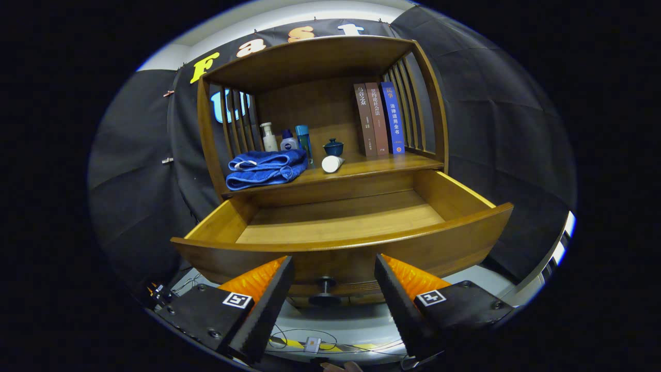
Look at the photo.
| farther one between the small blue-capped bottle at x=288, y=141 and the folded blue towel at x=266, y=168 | the small blue-capped bottle |
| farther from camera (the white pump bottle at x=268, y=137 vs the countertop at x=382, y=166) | the white pump bottle |
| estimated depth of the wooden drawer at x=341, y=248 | 5.5 in |
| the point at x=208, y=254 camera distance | 6.3 in |
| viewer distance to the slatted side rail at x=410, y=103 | 15.1 in |
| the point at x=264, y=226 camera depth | 15.2 in |
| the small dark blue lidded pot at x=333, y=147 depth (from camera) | 20.5 in |
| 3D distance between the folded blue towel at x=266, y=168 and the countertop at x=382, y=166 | 9.9 in |
